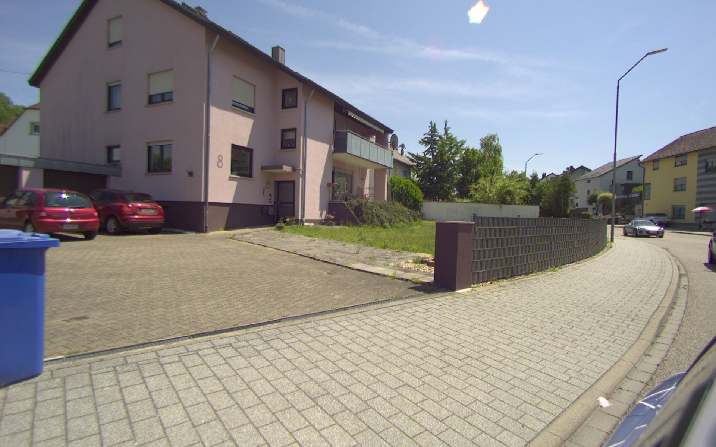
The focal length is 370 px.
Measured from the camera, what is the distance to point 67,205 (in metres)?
10.5

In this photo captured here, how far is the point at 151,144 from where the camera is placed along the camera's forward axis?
16.0m

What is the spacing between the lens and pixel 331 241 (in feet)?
42.4

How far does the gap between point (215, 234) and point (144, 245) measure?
3.83m

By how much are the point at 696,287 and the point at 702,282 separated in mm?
1035

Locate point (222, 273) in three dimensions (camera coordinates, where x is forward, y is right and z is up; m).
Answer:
(6.94, -2.45, -0.99)

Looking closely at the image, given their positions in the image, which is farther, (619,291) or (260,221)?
(260,221)

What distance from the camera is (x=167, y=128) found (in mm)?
15400

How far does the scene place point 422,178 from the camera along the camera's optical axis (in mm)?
45832

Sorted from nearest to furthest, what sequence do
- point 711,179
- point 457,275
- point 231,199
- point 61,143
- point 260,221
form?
point 457,275 < point 231,199 < point 260,221 < point 61,143 < point 711,179

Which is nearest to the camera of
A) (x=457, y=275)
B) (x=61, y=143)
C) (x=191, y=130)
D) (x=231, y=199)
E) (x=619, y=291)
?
(x=457, y=275)

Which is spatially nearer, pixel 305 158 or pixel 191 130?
pixel 191 130

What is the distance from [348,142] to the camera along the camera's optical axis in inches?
783

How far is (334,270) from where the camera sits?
8011mm

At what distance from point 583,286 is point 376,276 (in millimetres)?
3962

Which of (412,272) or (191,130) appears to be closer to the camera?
(412,272)

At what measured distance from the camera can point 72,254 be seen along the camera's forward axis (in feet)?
27.2

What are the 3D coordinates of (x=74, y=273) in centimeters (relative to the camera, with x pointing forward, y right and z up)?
(647, -488, -92)

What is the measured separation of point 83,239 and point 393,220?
45.9 ft

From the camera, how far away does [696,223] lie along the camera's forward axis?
124 ft

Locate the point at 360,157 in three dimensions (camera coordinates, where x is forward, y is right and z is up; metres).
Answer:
(21.40, 0.39, 3.47)

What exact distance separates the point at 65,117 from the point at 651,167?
57145mm

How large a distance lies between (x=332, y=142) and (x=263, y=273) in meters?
14.0
